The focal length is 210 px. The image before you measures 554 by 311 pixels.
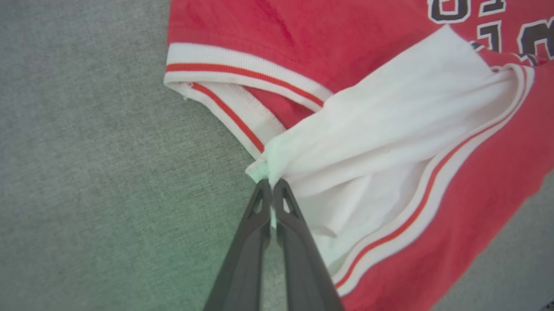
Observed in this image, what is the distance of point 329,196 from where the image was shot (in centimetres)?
11.1

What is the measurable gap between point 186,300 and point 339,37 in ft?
0.556

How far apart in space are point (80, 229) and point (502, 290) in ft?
0.936

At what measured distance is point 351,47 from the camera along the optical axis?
11.8 centimetres

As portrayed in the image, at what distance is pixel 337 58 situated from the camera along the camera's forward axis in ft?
0.385

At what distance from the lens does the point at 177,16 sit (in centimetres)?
10.5

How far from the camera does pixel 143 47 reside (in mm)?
114

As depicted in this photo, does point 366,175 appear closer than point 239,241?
No

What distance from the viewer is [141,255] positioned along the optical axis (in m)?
0.114

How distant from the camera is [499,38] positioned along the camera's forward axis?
127 mm

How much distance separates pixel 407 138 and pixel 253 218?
9.3 cm

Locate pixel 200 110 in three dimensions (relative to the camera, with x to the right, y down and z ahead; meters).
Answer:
(-0.042, -0.025, 0.116)

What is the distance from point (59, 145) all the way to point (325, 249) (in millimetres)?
154

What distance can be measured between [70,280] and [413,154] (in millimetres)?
201

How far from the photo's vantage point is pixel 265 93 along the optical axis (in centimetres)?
10.9

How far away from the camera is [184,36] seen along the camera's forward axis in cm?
10.3

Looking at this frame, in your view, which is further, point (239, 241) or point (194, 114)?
point (194, 114)

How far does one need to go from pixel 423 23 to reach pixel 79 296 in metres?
0.251

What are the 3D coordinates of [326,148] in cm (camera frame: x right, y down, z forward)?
(2.5, -0.4, 10.6)

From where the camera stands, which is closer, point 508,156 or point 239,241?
point 239,241

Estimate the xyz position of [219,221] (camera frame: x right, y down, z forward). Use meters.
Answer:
(-0.032, 0.036, 0.118)
